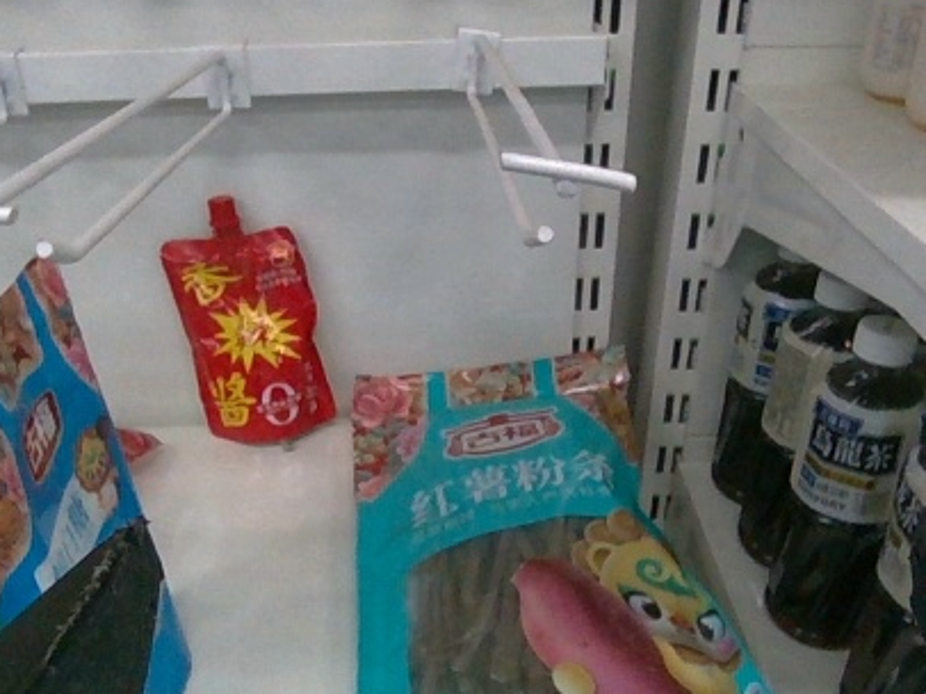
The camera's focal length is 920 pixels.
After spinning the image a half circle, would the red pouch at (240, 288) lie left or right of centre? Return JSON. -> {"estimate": "right"}
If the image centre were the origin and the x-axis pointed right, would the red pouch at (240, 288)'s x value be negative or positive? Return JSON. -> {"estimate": "negative"}
